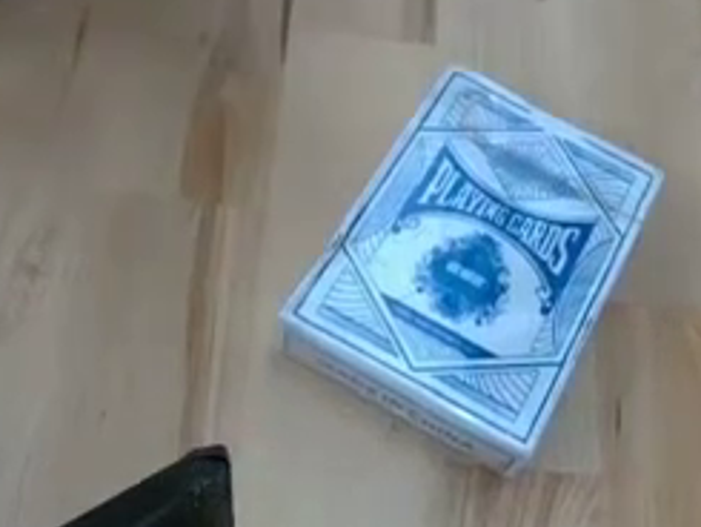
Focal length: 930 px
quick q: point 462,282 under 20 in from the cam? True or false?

true

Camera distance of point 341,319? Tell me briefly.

Relative to the camera, point 341,319 sits at a depth of 213 mm.

